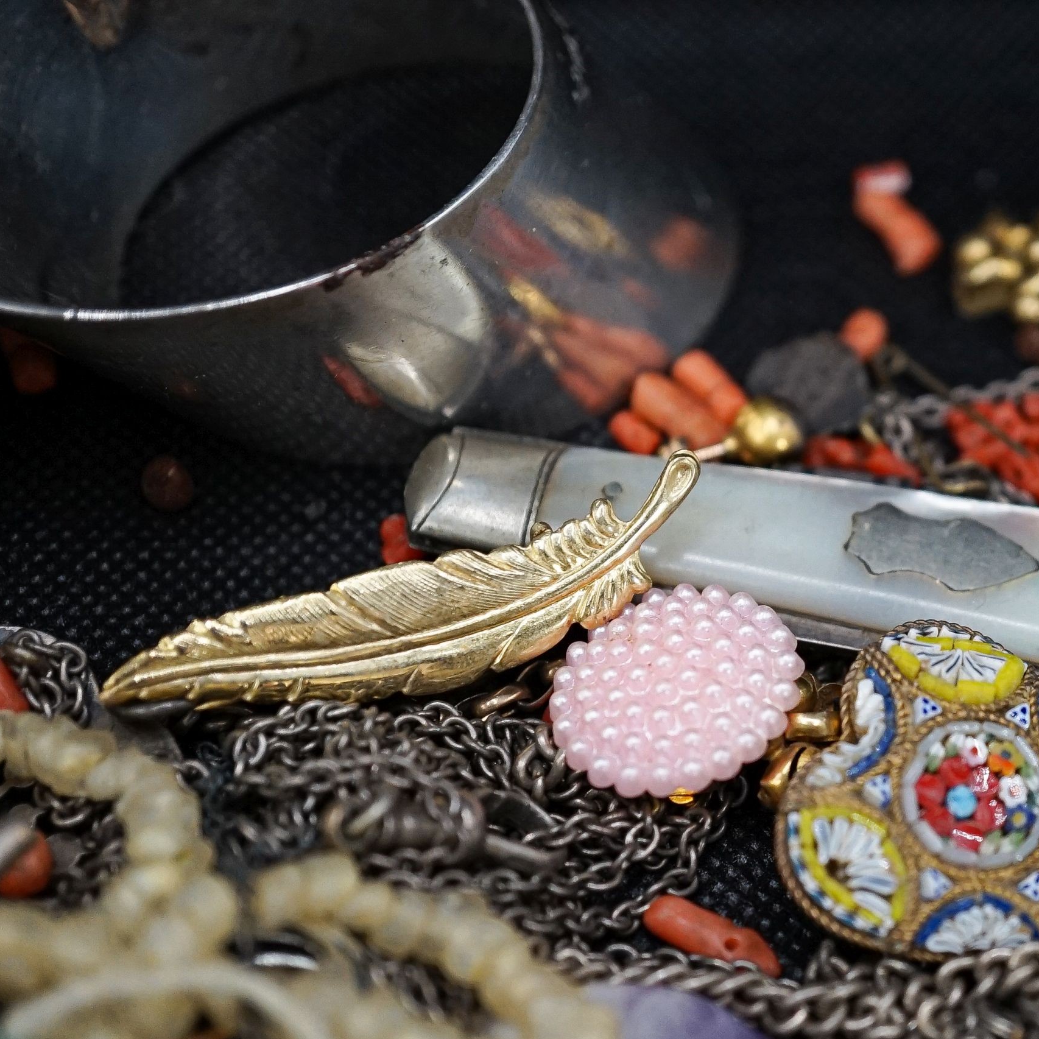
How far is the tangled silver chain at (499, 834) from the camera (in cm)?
18.4
